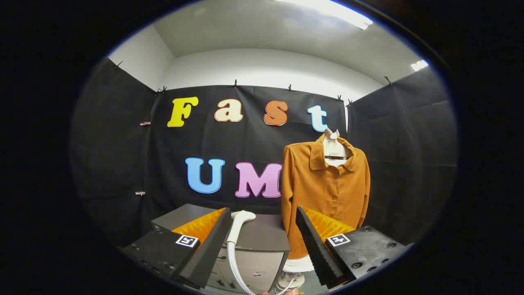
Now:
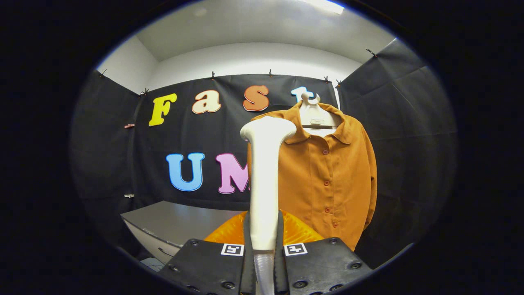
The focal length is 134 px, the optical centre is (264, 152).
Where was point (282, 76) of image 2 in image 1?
[300, 93]
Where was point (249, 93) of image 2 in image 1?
[270, 107]
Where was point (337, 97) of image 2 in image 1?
[346, 116]
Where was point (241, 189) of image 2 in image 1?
[256, 194]
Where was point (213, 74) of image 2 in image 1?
[235, 82]
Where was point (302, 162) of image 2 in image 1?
[320, 183]
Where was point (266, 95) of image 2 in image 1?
[285, 111]
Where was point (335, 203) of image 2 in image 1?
[337, 212]
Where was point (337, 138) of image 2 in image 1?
[346, 167]
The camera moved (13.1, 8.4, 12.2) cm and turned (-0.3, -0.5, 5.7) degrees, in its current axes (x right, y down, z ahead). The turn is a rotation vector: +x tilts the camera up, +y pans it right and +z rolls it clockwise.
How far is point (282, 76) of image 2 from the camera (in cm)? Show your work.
Same point in image 1: (300, 93)
Lens distortion: too large to triangulate
Estimated depth ≈ 103.1 cm
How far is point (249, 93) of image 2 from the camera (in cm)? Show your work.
Same point in image 1: (270, 107)
Lens distortion: too large to triangulate
Estimated depth ≈ 96.8 cm
